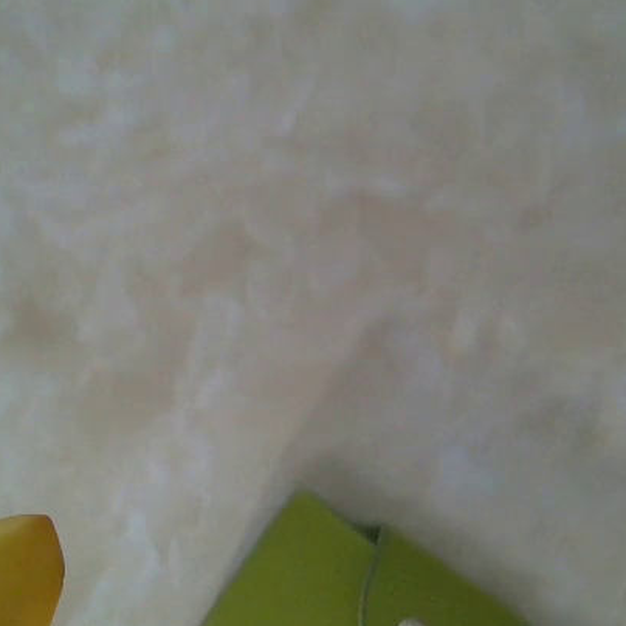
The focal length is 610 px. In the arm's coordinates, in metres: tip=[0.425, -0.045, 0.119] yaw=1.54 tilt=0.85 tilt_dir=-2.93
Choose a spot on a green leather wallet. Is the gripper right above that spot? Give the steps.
Green leather wallet: pixel (333, 600)
Going straight down, the gripper lands at: (448, 549)
Error right in the image ≈ -0.031 m
Error up in the image ≈ -0.013 m
Image right, in the arm's axes = (cos(yaw), sin(yaw)) = (cos(1.54), sin(1.54)) = (0.031, 1.000)
Image up, in the arm's axes = (-sin(yaw), cos(yaw)) = (-1.000, 0.031)
Move = error right × image right + error up × image up = -0.031 × (0.031, 1.000) + (-0.013) × (-1.000, 0.031) = (0.012, -0.031) m
New position = tip + move = (0.425, -0.045) + (0.012, -0.031) = (0.437, -0.076) m
Distance to move = √(0.012² + (-0.031)²) = 0.033 m
Lined up (within 0.02 m)? 0.033 ≥ 0.02, so no
